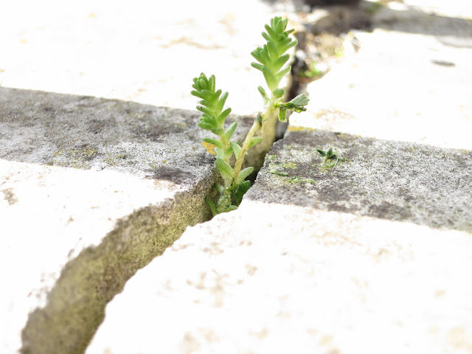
(1) What is the depth value of the small green sprout located at (271, 104)? Tell me briefly.
Solution: 19.9 centimeters or so.
(2) At what distance from the camera does the pale plant stem located at (251, 135) appear? Tell me briefly.
Solution: Roughly 20.1 centimeters from the viewpoint.
(3) Distance between the pale plant stem located at (251, 135) and pixel (56, 226) please
Tell me briefly.
Solution: Just about 6.4 centimeters.
(4) What is the distance between the camera and pixel (344, 110)? Tell me briefly.
Solution: That's 24.5 centimeters.
(5) How far off is pixel (133, 156) from whoever took this picture? Tell me briefly.
Solution: The camera is 21.3 centimeters from pixel (133, 156).
(6) Give me the depth of pixel (56, 226). Tell me briefly.
Solution: I'd say 18.4 centimeters.
(7) What's the distance to pixel (346, 139) from the camera position? Tell me briefly.
Solution: It's 22.5 centimeters away.
